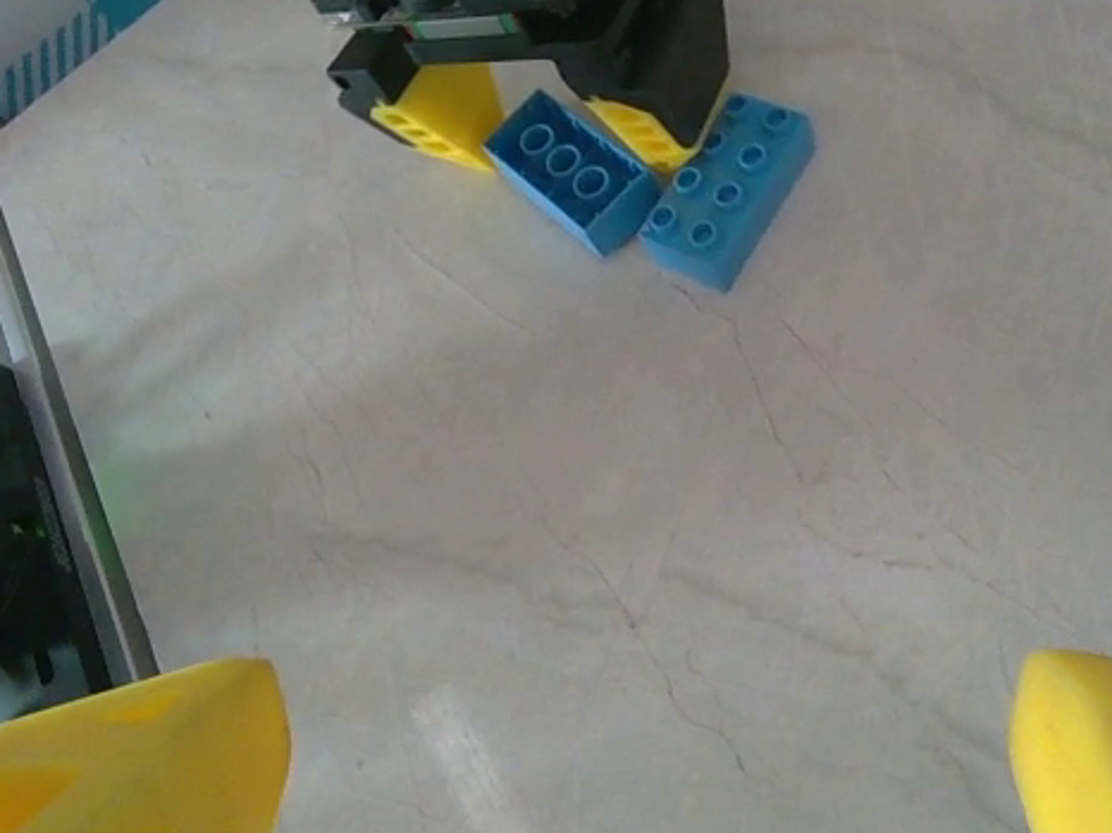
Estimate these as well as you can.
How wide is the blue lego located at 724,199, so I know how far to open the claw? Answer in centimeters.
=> I'd put it at 3.4 cm.
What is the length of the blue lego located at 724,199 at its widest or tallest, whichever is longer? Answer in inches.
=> I'd guess 2.6 in.
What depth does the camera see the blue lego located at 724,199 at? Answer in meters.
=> The depth is 0.313 m.
